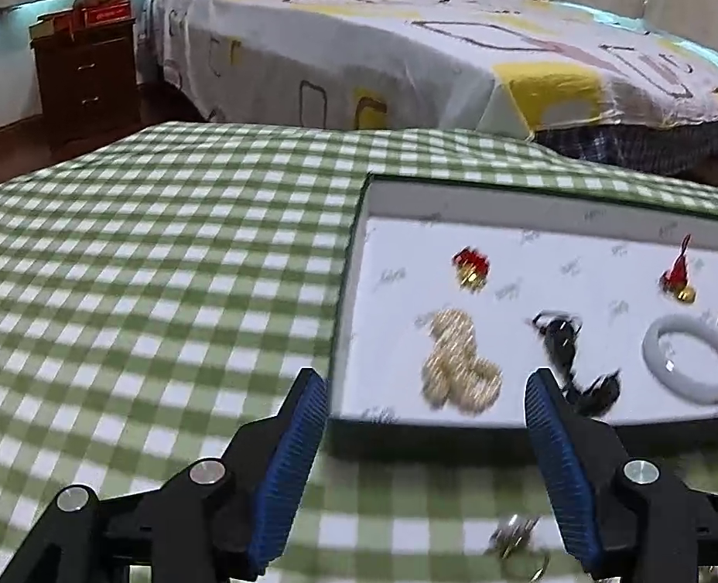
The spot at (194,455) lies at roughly twenty centimetres from the camera.
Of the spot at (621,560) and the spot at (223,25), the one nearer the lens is the spot at (621,560).
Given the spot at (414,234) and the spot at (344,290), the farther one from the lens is the spot at (414,234).
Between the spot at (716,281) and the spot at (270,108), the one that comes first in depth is the spot at (716,281).
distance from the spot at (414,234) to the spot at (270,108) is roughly seventy-seven centimetres
